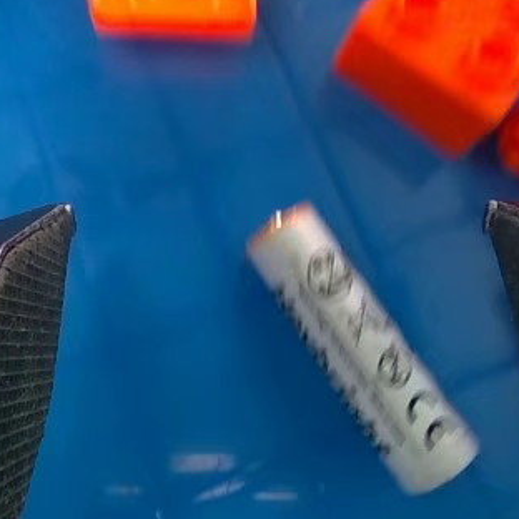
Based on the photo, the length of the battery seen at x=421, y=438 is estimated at 4.9 cm.
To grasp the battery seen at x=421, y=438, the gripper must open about 1.4 cm.
